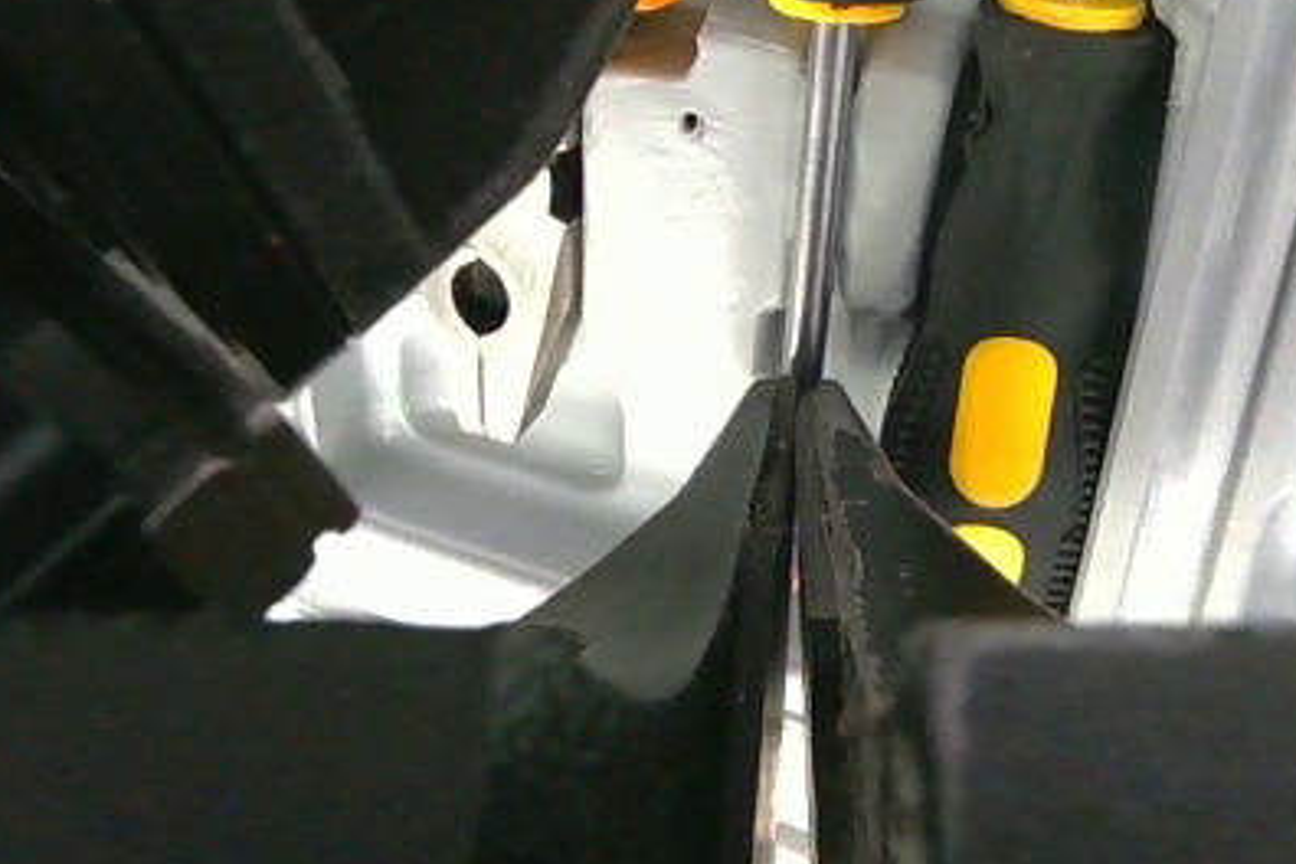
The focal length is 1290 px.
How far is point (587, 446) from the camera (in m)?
0.192
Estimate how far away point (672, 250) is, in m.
0.153
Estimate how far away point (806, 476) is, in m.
0.116
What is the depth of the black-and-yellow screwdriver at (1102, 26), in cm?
12.3
